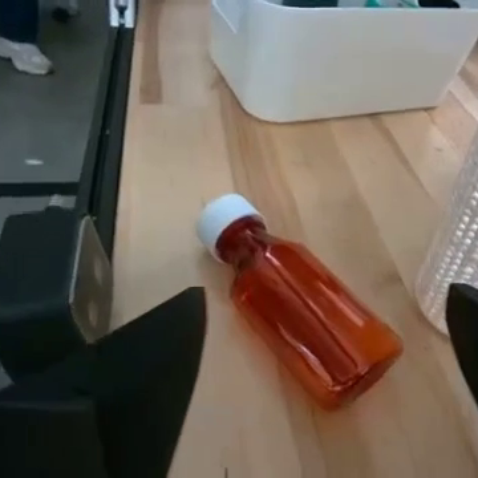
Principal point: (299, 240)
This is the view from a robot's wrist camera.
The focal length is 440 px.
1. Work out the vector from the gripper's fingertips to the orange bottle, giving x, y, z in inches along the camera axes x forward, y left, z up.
(2.1, -0.1, -0.8)
